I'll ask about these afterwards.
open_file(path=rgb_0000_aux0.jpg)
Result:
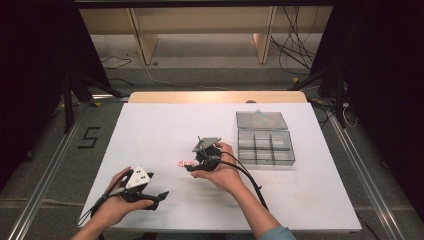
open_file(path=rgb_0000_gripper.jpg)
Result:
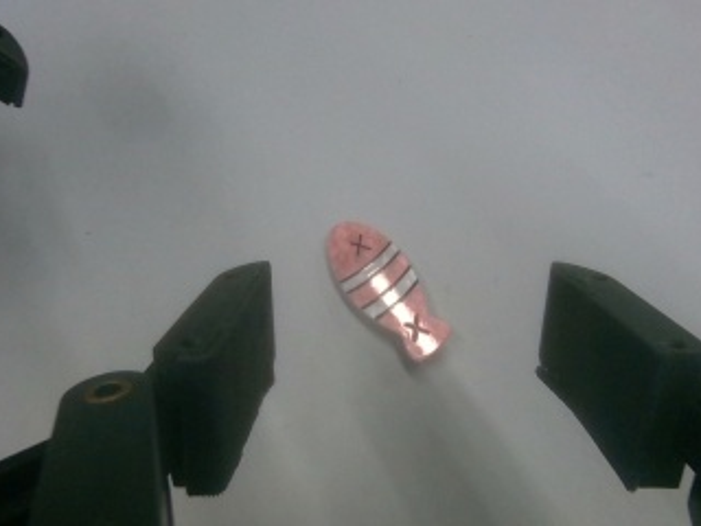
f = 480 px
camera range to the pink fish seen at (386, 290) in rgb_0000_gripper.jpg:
16.1 centimetres.
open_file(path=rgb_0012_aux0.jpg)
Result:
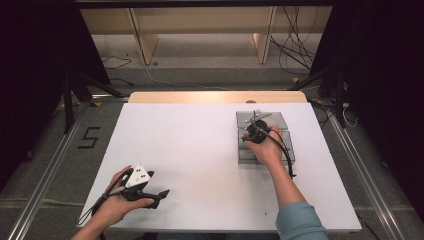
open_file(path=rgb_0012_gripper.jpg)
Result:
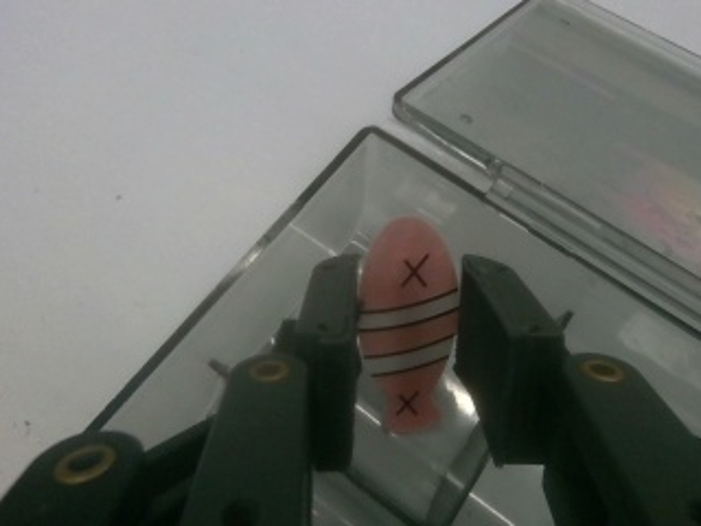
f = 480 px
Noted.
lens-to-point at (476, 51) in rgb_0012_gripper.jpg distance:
17.5 centimetres.
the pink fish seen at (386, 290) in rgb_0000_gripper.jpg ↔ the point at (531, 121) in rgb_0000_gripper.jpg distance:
10.9 centimetres.
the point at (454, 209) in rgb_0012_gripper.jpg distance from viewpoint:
9.5 centimetres.
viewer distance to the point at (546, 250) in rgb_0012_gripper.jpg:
10.5 centimetres.
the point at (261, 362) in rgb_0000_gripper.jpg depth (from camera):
9.0 centimetres.
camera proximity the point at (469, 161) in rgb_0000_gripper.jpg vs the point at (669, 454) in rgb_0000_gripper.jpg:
The point at (669, 454) in rgb_0000_gripper.jpg.
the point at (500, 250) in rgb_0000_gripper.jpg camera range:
17.0 centimetres.
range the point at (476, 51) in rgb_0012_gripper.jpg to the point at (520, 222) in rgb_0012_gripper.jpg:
10.0 centimetres.
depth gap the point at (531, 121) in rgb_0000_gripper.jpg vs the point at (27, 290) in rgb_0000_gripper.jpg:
4.1 centimetres.
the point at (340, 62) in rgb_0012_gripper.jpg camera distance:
17.6 centimetres.
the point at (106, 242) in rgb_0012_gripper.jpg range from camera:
14.8 centimetres.
